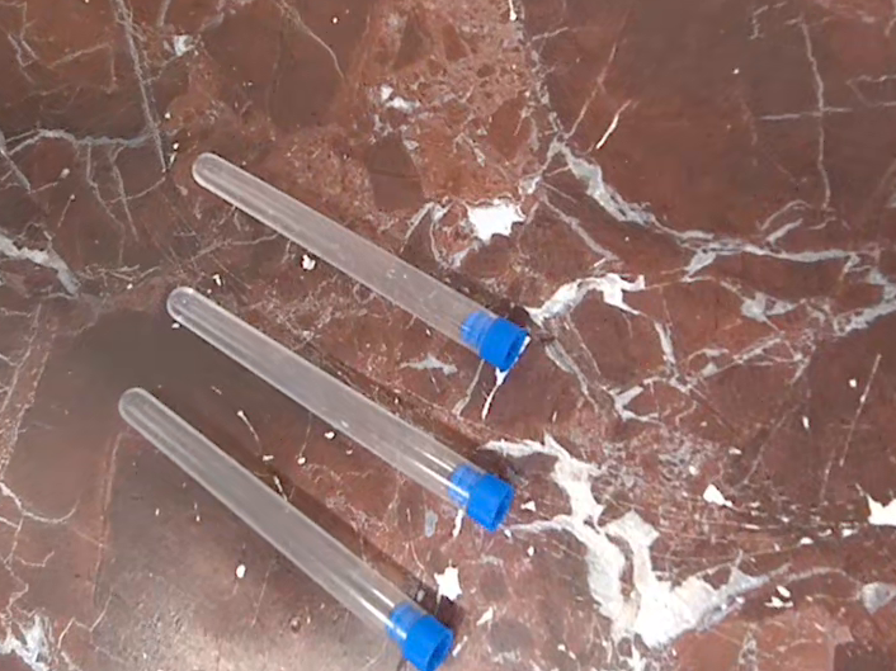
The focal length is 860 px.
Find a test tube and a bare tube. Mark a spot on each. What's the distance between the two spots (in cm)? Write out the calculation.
Test tube: pixel (375, 599), depth ≈ 30.9 cm
Bare tube: pixel (416, 456), depth ≈ 30.9 cm
Difference in the image plane ≈ 5.1 cm
Depth difference = 30.9 - 30.9 = 0.0 cm
Total distance = √(difference in the image plane² + depth difference²) = √(5.1² + 0.0²) = 5.1 cm
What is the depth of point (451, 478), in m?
0.303
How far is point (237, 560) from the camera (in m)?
0.331
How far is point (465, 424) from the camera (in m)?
0.314
